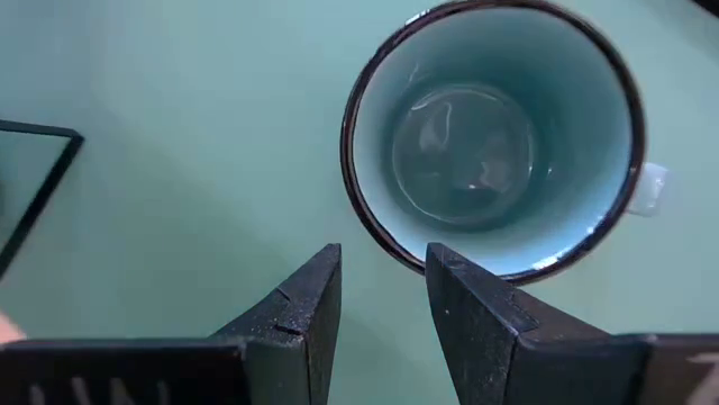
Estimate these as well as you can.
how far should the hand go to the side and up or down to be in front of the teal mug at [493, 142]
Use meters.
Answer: 0.069 right and 0.014 up
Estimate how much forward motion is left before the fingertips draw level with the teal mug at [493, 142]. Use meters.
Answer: 0.114
